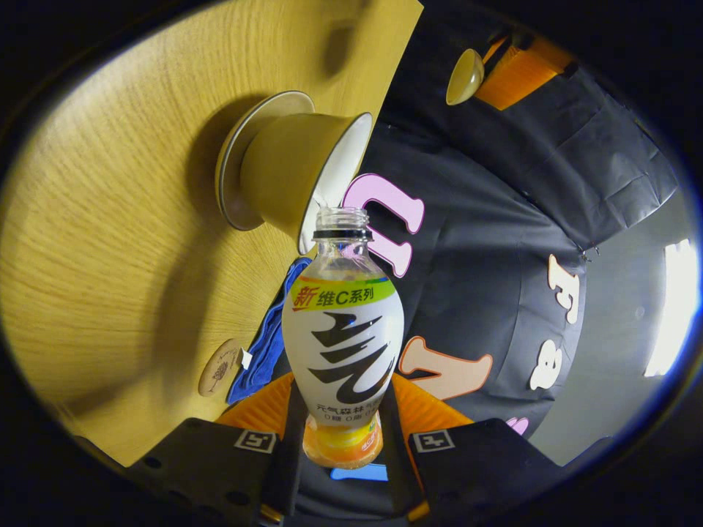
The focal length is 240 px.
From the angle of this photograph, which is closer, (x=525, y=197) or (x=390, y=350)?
(x=390, y=350)

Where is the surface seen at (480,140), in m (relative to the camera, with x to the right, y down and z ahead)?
(0.482, -0.522, 0.659)

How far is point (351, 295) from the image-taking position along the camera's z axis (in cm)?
8.3

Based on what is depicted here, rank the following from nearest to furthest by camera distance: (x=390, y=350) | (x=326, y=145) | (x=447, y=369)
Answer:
(x=326, y=145), (x=390, y=350), (x=447, y=369)

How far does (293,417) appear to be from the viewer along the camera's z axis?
0.255 feet

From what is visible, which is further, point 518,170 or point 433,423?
point 518,170

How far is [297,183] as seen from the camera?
6.6cm

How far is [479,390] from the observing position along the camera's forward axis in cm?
54.3

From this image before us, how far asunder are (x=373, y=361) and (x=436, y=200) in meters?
0.741

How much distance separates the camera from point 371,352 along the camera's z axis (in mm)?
81

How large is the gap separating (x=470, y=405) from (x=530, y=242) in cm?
67.6

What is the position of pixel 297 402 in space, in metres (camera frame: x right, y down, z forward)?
(-0.025, 0.074, 0.090)

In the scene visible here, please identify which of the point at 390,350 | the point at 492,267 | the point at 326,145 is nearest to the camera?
the point at 326,145

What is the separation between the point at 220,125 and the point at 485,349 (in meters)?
0.795

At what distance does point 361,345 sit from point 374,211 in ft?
2.214

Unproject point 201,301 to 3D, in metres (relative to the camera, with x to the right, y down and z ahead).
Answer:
(-0.088, 0.025, 0.115)

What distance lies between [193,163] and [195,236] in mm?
39

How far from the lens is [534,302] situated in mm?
686

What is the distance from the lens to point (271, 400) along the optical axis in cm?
8.9

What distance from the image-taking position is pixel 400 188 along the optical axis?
0.718m

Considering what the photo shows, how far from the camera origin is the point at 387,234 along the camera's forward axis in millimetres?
714

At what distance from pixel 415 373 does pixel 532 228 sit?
715 millimetres

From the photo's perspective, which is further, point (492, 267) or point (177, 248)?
point (492, 267)
